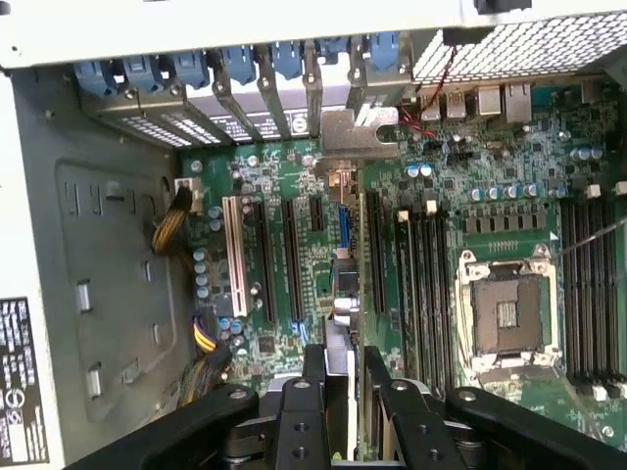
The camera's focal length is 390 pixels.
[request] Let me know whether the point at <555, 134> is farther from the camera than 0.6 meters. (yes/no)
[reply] no
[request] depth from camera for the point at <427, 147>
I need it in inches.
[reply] 10.7 inches, roughly.
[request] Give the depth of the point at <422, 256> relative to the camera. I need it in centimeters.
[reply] I'd estimate 28.4 centimeters.
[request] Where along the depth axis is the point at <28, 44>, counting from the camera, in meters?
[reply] The depth is 0.129 meters.
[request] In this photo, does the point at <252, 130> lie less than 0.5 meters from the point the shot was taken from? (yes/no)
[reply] yes
